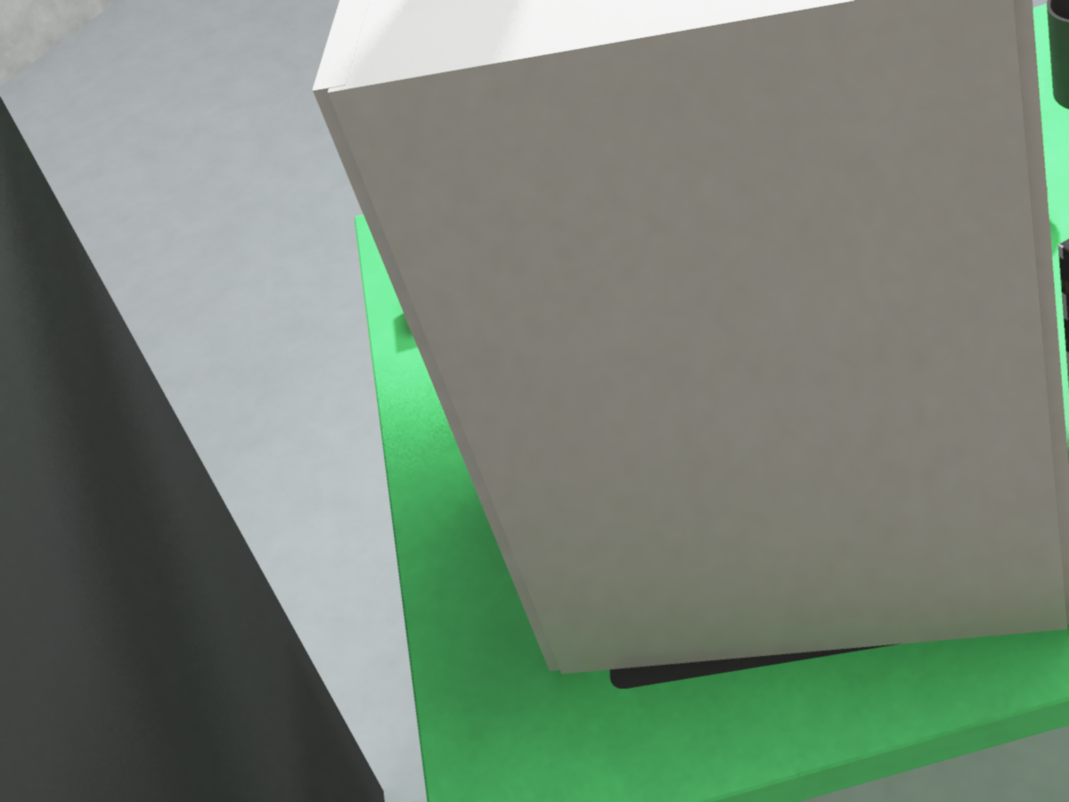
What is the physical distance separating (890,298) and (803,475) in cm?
14.8

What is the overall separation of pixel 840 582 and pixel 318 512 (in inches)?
65.19

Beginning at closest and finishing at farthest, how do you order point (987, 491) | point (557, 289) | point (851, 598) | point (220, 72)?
point (557, 289) < point (987, 491) < point (851, 598) < point (220, 72)

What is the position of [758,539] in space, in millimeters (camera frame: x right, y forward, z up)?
(141, 1119, -87)

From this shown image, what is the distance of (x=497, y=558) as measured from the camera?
1.329 m

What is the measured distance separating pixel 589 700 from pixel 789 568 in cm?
17.7

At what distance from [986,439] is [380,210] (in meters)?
0.379

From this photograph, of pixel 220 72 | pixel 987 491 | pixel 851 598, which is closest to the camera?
pixel 987 491

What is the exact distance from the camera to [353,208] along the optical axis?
3.271m

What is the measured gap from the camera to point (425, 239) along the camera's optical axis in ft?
3.183

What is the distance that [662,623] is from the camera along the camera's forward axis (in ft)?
3.890

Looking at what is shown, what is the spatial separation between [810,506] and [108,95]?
302.0 cm

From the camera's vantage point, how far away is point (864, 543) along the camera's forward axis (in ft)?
3.649

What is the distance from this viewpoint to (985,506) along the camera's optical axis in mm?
1080

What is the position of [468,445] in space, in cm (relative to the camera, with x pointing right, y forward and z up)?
(-4.1, 108.6, -2.7)

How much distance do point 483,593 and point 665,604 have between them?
18.4 cm

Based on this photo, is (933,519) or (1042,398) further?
(933,519)

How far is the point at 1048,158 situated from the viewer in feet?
4.911

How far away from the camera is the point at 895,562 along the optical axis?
1.123 meters

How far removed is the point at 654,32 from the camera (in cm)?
86.9

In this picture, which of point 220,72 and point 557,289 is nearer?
point 557,289

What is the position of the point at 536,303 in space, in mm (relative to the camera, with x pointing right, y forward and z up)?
(1, 996, 55)
